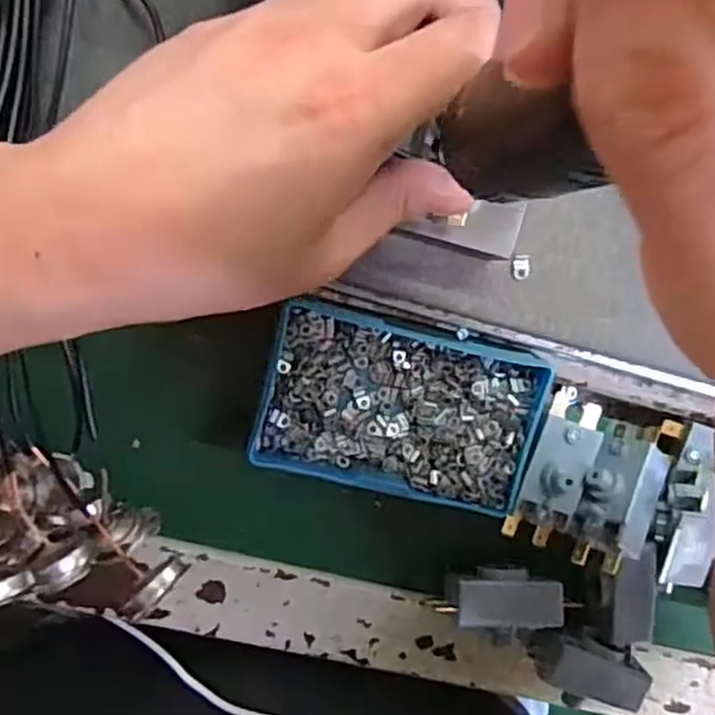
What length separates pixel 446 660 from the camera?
0.345 m

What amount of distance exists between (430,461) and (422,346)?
0.050 m

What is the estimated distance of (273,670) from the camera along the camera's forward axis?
13.05 inches

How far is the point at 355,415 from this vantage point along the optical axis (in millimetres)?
320

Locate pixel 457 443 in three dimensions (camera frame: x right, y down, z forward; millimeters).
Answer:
(44, 37, 320)

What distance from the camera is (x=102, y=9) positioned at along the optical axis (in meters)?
0.264

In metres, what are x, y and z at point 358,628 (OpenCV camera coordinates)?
(0.001, 0.124, 0.336)

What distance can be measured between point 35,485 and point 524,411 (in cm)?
20.1

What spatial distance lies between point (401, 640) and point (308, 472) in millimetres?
99

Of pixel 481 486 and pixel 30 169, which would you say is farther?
pixel 481 486

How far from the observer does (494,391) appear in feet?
1.029

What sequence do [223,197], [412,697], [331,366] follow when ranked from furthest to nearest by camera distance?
1. [412,697]
2. [331,366]
3. [223,197]

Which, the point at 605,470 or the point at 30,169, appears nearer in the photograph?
the point at 30,169

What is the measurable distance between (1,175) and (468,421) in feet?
0.685

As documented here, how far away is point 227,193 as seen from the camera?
0.576 ft

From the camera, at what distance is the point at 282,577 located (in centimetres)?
32.9

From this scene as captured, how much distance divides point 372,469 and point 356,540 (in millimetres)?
42

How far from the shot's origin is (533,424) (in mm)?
312

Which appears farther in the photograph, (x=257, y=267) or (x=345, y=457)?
(x=345, y=457)

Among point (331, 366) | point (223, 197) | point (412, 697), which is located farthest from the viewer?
point (412, 697)

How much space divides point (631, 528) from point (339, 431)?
0.422 feet

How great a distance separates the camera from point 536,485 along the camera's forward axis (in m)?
0.315

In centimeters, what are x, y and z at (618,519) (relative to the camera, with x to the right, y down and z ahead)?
(10.9, 6.8, 30.8)
